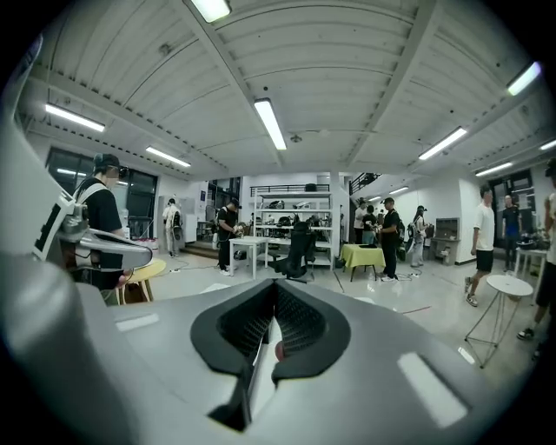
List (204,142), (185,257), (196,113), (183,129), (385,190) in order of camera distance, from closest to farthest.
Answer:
(196,113)
(183,129)
(204,142)
(185,257)
(385,190)

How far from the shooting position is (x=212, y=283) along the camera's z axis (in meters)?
2.104

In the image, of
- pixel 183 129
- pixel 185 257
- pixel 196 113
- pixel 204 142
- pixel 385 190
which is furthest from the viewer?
pixel 385 190

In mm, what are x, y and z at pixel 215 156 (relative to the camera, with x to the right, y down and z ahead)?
(-1738, -1707, 3323)

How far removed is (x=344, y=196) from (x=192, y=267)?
18.986 ft

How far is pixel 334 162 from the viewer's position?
3.451 metres

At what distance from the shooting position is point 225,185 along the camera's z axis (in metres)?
5.927

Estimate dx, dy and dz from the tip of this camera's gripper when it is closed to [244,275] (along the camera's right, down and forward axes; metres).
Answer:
(-0.673, 1.181, 2.510)

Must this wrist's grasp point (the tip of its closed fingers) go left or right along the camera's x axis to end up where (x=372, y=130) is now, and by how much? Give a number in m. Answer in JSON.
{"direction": "right", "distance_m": 1.650}

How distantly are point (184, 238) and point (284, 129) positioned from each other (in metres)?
4.486

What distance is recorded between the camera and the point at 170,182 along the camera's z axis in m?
3.984

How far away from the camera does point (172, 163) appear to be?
3491 millimetres

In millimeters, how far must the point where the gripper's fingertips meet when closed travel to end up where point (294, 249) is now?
1856

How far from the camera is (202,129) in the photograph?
7.008ft

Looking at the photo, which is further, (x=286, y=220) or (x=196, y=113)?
(x=286, y=220)

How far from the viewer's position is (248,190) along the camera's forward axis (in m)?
6.422

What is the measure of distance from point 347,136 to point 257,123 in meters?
1.840

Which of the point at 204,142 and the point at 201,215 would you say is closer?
the point at 204,142

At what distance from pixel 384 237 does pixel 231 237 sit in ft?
10.643

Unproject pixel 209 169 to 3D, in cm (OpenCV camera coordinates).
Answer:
(-233.7, -168.9, 416.1)

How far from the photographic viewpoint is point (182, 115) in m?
1.633

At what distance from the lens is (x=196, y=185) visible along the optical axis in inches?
199.32

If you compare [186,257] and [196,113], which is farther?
[186,257]

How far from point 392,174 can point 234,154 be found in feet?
14.943

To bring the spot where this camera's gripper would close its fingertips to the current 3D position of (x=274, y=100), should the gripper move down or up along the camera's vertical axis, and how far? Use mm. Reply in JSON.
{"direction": "up", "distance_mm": 1780}

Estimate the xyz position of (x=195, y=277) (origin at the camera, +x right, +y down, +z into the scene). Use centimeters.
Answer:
(-160.5, 120.7, 223.8)

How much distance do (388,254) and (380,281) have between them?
1.891ft
